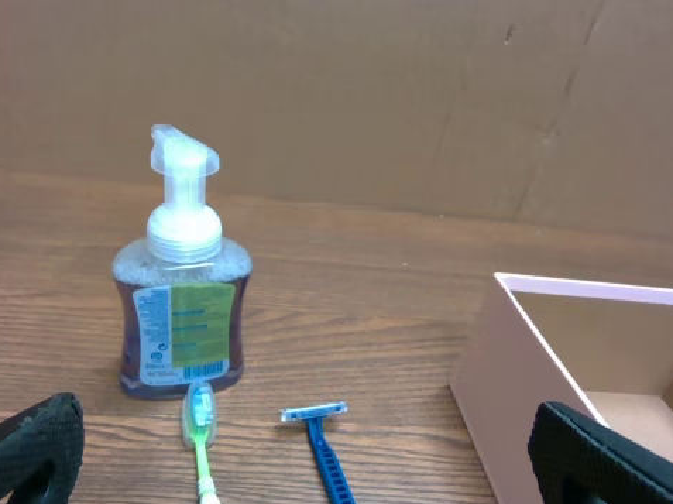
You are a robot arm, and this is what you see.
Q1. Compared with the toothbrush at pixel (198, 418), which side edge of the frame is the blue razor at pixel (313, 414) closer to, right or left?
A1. right

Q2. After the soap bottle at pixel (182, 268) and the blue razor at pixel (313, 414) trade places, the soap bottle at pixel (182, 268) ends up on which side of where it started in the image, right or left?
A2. right

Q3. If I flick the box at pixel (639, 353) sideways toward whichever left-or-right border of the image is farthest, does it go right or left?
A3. left

